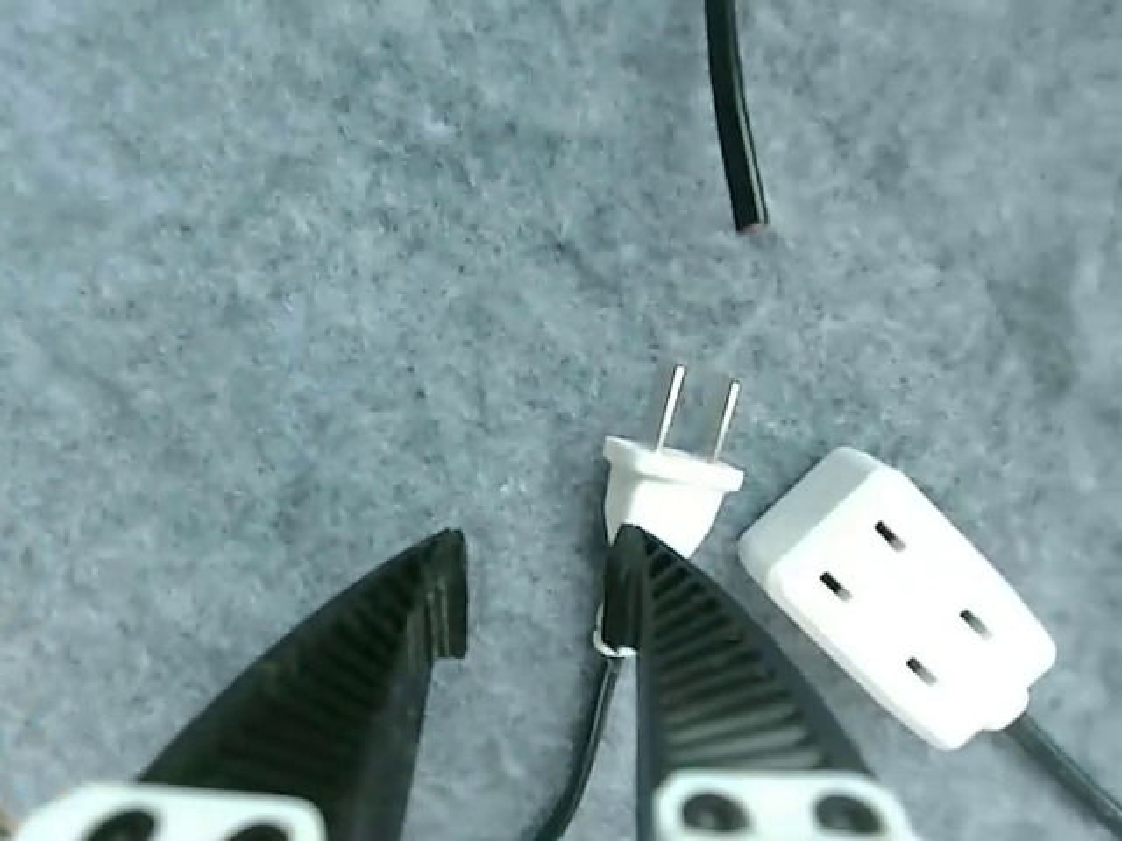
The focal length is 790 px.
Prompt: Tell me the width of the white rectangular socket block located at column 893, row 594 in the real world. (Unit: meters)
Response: Probably around 0.031 m.

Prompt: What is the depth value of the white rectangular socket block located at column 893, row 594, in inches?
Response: The camera is 5.5 in from the white rectangular socket block located at column 893, row 594.

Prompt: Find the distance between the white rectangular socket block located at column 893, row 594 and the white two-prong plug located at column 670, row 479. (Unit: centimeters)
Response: They're about 4.3 cm apart.

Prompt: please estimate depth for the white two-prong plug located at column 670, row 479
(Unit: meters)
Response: Depth: 0.147 m.

